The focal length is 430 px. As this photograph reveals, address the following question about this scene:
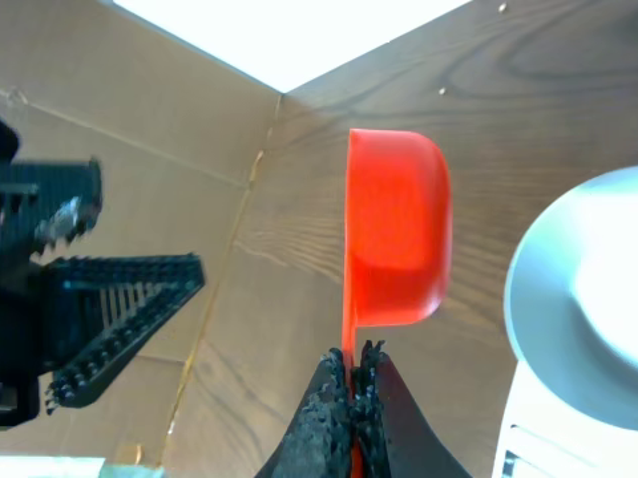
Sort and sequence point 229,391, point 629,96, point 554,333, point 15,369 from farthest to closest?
point 229,391 > point 629,96 > point 554,333 > point 15,369

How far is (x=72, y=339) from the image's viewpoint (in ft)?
0.622

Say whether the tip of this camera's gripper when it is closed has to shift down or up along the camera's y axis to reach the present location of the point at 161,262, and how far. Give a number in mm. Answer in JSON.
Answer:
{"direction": "up", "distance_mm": 24}

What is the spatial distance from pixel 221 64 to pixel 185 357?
59.6 centimetres

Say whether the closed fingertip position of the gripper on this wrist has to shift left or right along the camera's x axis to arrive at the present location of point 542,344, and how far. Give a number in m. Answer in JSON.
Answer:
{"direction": "right", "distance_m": 0.112}

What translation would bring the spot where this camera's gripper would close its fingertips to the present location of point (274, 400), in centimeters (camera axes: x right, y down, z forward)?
(-6.3, 17.8, 47.8)

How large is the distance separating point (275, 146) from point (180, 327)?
41.1cm

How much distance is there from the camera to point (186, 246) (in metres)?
0.868

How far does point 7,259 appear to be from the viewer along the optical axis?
117 mm

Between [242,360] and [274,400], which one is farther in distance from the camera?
[242,360]

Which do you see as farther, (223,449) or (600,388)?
(223,449)

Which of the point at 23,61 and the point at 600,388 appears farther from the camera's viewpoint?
the point at 23,61

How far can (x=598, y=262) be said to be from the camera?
232mm

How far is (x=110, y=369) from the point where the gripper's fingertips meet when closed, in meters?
0.129

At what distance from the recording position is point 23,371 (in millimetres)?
187

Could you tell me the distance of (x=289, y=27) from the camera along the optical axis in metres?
0.668

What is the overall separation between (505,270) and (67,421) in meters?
0.832

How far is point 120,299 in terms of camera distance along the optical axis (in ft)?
0.632

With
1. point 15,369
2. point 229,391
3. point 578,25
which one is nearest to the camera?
point 15,369

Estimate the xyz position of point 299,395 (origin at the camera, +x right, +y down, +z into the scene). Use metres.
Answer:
(-0.023, 0.189, 0.525)

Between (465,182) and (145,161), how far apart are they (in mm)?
632

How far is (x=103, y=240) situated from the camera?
799 millimetres

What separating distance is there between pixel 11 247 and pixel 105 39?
2.627ft

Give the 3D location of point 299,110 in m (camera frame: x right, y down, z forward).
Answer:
(-0.035, -0.243, 0.818)

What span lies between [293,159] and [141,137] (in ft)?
0.946

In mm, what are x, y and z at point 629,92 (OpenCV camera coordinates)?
(219, -104, 290)

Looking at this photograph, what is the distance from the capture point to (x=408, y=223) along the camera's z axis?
0.326 ft
